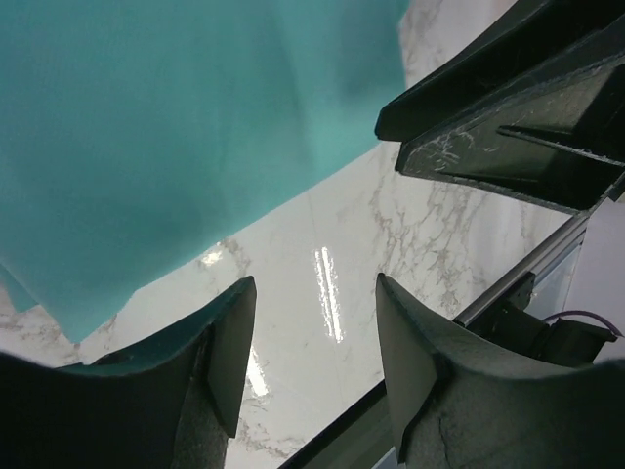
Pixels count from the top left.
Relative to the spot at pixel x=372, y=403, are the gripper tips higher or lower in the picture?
In the picture, the gripper tips appear higher than the spot at pixel x=372, y=403.
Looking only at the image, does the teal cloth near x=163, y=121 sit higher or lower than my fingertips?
In the image, the teal cloth near x=163, y=121 appears higher than the fingertips.
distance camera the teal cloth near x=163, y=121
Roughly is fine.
The estimated depth of the teal cloth near x=163, y=121 from the camera is 18cm.
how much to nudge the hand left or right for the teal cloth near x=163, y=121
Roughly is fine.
The arm's lateral step to align the jaws with the teal cloth near x=163, y=121 is 7cm left.
